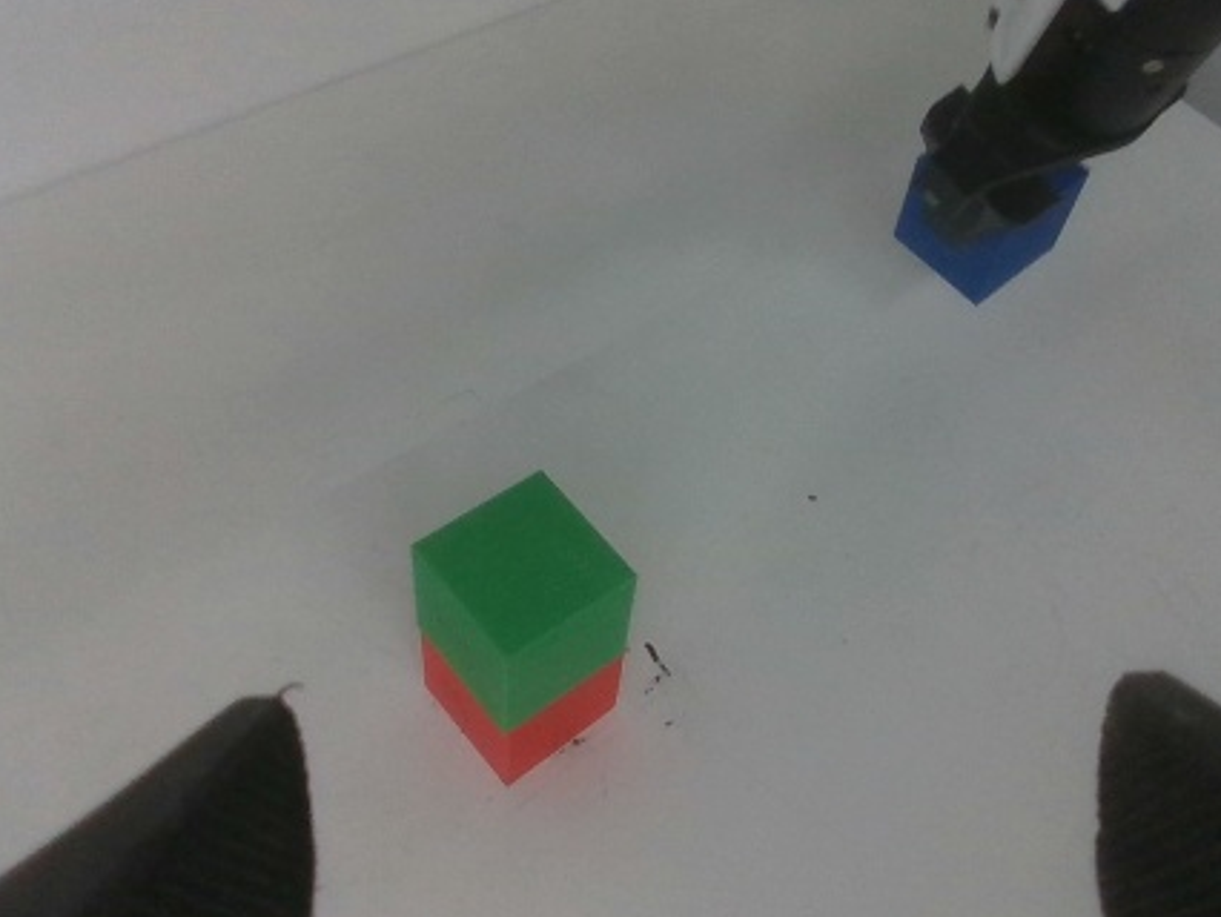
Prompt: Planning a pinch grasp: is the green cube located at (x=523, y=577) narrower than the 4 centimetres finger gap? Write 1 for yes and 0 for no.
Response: 0

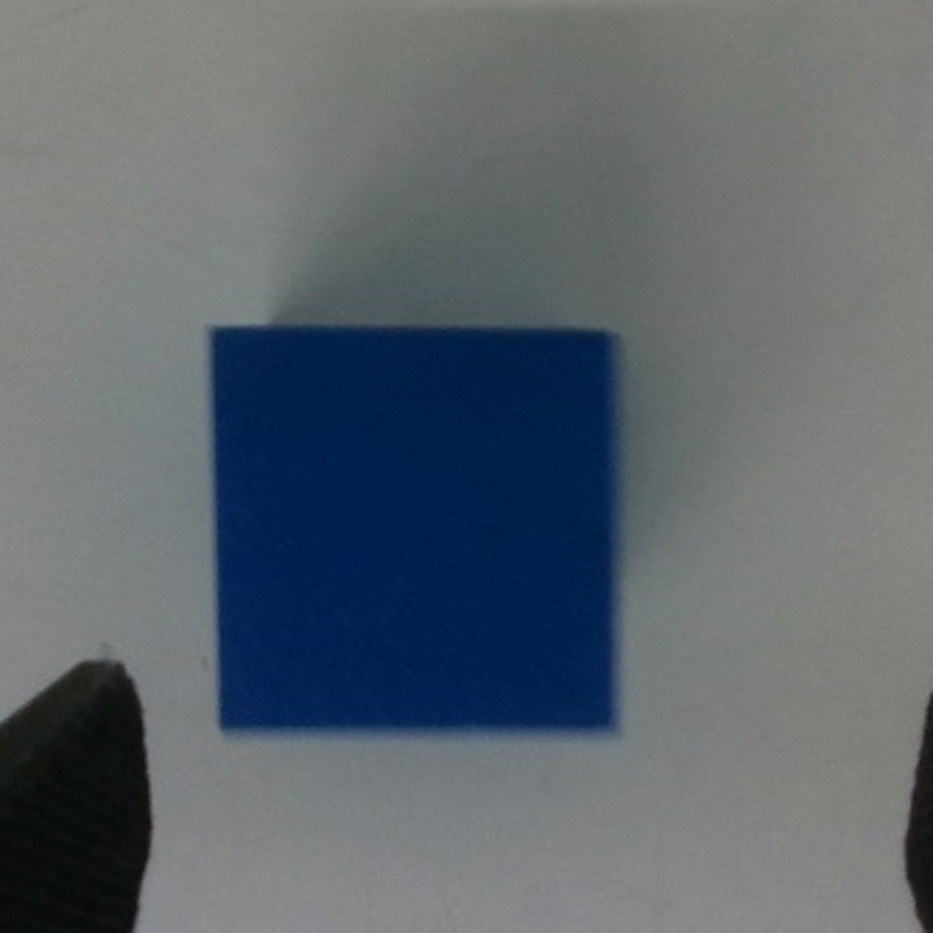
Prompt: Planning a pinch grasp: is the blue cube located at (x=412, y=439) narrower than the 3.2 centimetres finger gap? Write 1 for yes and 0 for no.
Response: 0

